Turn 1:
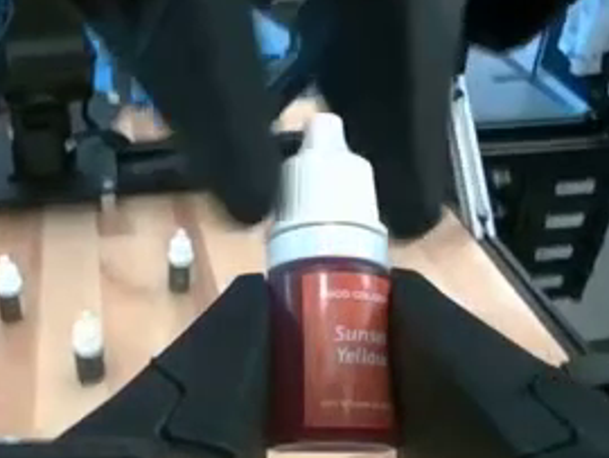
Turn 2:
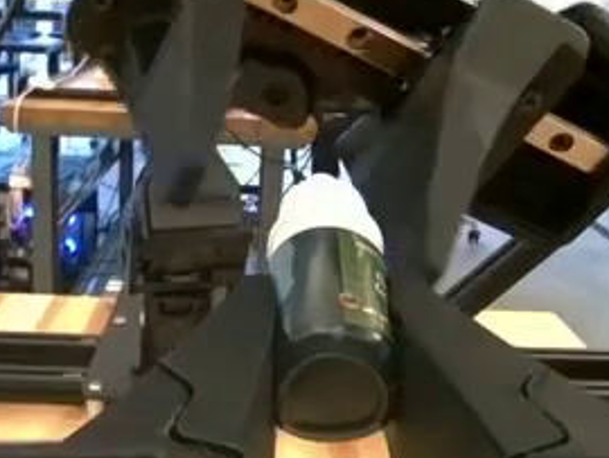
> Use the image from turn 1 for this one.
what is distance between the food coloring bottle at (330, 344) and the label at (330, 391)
Around 0.6 cm.
